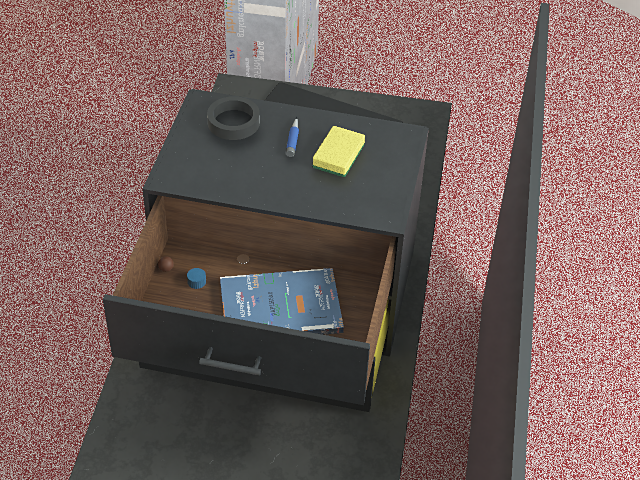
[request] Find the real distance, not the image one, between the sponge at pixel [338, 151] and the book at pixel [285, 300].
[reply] That's roughly 0.29 m.
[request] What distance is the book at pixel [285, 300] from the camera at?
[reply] I'd say 2.13 m.
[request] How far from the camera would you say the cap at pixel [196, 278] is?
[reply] It's roughly 2.16 m from the lens.
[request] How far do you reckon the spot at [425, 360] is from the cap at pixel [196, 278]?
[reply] roughly 1.20 m
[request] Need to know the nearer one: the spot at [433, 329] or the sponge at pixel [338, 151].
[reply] The sponge at pixel [338, 151] is nearer the lens.
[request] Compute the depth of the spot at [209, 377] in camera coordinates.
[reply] Approximately 2.22 m.
